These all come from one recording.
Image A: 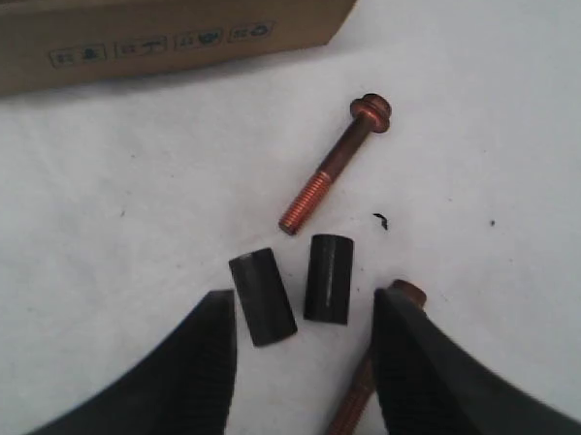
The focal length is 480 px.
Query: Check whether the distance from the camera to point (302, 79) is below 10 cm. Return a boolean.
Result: false
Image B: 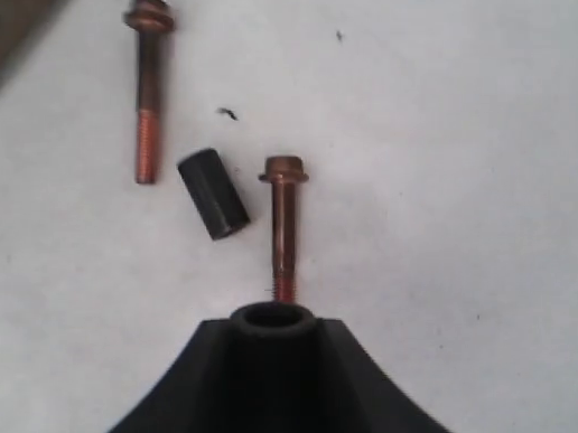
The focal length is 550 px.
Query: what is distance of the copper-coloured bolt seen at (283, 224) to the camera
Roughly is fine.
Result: I'd estimate 21 cm.
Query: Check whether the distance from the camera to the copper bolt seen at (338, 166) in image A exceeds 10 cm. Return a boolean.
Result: true
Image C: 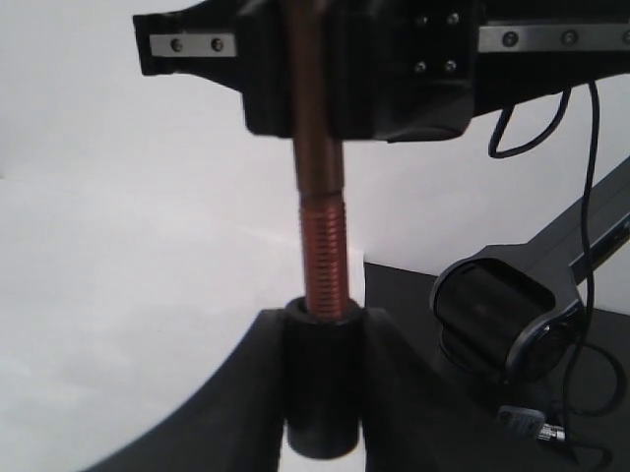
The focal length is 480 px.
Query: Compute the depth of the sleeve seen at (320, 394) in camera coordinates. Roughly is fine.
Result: Around 10 cm.
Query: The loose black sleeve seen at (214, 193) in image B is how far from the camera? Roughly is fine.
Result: Roughly 21 cm.
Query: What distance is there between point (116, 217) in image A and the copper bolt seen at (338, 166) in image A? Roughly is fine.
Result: Straight line: 9 cm.
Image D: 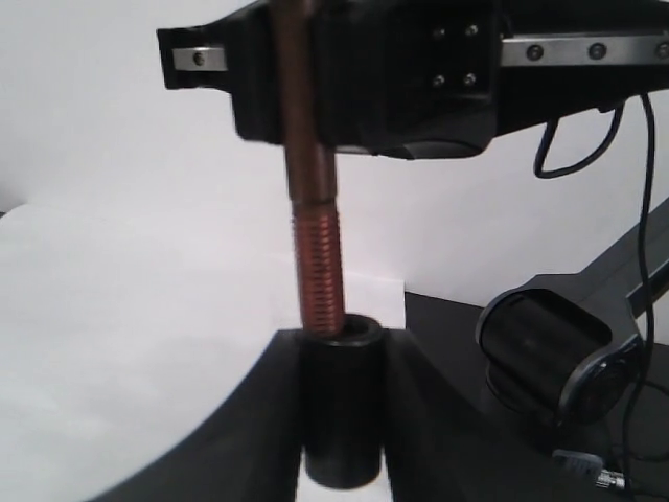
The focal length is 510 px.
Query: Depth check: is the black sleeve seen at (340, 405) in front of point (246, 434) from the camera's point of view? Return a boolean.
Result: false
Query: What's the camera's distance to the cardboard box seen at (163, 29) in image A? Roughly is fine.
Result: About 17 cm.
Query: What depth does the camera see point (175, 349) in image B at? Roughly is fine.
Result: The camera is 22 cm from point (175, 349) in image B.
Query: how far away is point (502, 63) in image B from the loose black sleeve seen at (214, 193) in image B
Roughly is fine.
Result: 13 cm or so.
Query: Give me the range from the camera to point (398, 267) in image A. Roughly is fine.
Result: It's 21 cm away.
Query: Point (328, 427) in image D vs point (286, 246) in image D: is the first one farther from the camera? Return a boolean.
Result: false
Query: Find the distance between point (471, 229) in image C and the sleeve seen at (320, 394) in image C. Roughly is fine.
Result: approx 64 cm
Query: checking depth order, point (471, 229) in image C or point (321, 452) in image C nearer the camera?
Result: Point (321, 452) in image C, it seems.
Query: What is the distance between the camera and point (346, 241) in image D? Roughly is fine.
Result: Estimated at 73 cm.
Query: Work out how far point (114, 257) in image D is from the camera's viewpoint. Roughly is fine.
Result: I'd estimate 68 cm.
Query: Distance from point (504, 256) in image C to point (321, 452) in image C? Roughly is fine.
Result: Just about 33 cm.
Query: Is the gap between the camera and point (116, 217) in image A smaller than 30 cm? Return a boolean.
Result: true
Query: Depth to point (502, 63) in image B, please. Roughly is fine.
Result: It's about 23 cm away.
